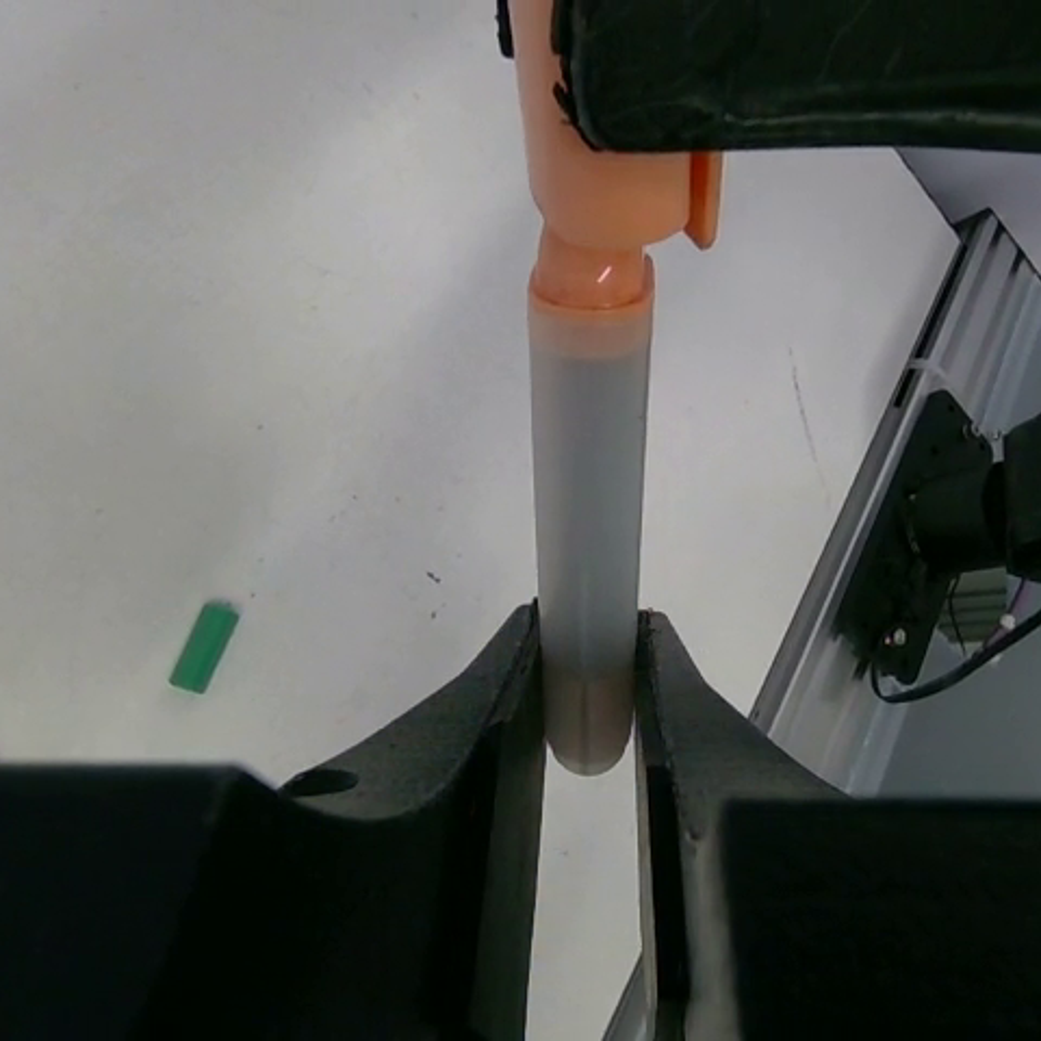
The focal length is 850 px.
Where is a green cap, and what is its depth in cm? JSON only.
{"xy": [202, 647], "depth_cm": 29.8}
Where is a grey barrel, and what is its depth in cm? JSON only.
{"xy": [586, 499], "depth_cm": 10.5}
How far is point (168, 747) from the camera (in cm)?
29.1
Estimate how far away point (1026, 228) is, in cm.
66.1
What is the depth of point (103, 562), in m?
0.288
